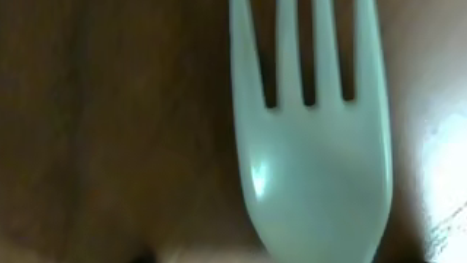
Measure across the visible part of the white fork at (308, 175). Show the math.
Real span ≈ 2.5 cm
Edge pixels: (242, 180), (390, 170)
Apparent span = √((390 - 242)² + (180 - 170)²) = 148 px
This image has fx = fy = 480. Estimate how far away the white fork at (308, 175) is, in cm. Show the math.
Distance = focal length · real span / apparent span = 480 · 2.5 / 148 = 8.1 cm
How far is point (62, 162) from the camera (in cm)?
8.6
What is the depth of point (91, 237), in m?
0.092
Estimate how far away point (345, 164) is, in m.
0.077
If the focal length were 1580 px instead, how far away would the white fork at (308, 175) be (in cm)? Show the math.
Distance = focal length · real span / apparent span = 1580 · 2.5 / 148 = 26.7 cm
